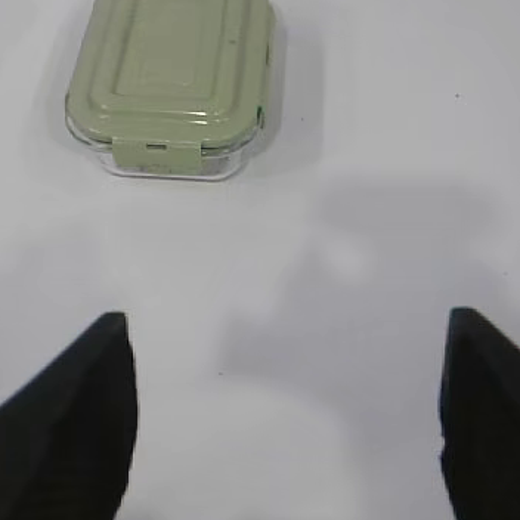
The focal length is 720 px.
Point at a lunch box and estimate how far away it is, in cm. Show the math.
Location: (167, 67)
Opposite edges: (74, 66), (270, 78)
Apparent span = sqrt((270 - 74)**2 + (78 - 66)**2) = 196 px
True span ~ 10.6 cm
Distance from the camera = focal length * true span / apparent span = 720 * 10.6 / 196 = 38.9 cm
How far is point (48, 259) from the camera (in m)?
0.39
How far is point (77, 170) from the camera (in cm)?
42.3
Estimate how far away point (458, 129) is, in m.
0.46
